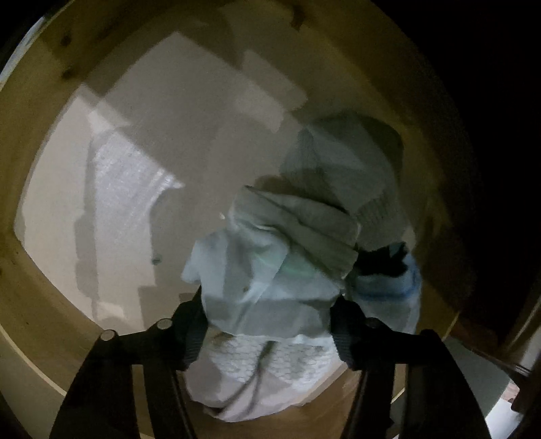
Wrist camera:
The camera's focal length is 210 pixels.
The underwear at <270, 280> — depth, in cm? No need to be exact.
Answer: about 9 centimetres
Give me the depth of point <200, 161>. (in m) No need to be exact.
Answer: about 0.13 metres
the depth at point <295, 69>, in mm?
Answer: about 124 millimetres
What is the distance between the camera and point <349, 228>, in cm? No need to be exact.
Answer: about 10 centimetres
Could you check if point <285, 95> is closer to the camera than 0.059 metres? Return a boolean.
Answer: false
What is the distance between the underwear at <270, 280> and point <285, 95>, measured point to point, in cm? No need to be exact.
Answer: about 13 centimetres
